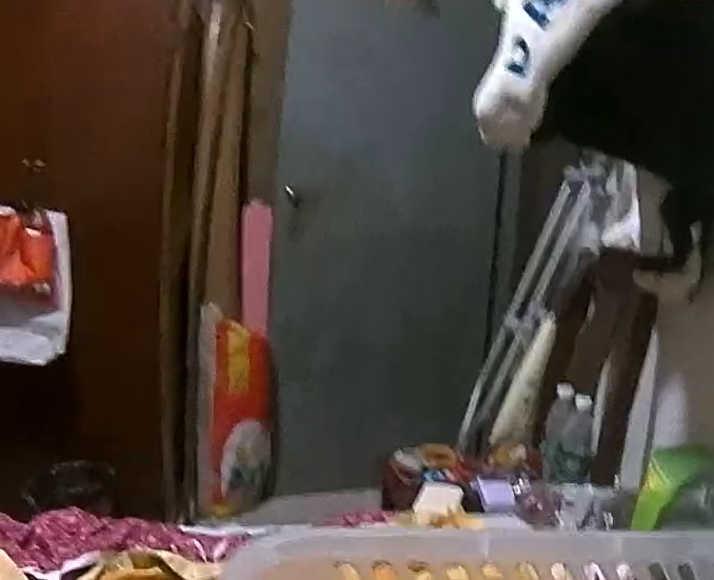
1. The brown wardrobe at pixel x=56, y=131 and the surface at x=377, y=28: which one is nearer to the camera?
the brown wardrobe at pixel x=56, y=131
